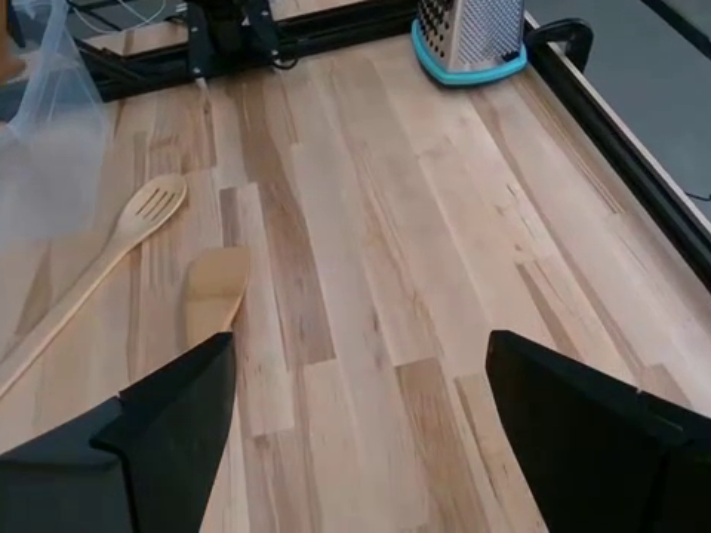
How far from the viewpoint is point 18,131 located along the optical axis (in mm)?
388

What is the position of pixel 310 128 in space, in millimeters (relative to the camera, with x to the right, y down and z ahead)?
(-56, -169, 583)

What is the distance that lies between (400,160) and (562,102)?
20.6 centimetres

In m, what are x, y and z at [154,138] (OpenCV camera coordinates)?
(-0.257, -0.164, 0.596)

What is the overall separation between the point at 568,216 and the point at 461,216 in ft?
0.331

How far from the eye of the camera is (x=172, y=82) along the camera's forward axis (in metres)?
0.652

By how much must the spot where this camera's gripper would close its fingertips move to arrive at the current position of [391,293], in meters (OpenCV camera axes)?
(0.029, 0.006, 0.334)

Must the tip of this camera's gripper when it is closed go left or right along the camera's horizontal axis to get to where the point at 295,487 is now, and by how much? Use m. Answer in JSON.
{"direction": "left", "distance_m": 0.049}

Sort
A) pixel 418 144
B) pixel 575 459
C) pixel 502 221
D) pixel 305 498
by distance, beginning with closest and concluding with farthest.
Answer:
pixel 575 459
pixel 305 498
pixel 502 221
pixel 418 144

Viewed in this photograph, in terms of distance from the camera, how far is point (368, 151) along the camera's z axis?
0.552 m

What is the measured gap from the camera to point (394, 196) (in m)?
0.510

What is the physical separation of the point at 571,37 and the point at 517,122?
14.8cm

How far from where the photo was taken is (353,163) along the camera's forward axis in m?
0.543

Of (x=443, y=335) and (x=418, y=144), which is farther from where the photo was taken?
(x=418, y=144)

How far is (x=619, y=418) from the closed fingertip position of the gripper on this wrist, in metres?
0.053

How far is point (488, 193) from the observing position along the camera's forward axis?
503mm

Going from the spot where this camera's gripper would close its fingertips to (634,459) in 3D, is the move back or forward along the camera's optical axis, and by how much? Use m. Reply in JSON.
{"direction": "back", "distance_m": 0.043}

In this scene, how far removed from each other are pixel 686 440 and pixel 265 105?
61.9 cm

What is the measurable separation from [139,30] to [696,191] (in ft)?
5.594

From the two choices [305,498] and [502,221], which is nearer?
[305,498]

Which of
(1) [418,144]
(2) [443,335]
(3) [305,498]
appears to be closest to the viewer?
(3) [305,498]

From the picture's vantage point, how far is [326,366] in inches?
16.02

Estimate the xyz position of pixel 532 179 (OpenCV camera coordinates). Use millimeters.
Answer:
(183, -90, 509)

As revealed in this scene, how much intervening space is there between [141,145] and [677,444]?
2.097ft

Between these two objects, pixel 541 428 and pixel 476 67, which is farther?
pixel 476 67

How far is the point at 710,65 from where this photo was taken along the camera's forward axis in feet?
6.547

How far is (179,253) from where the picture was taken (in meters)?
0.487
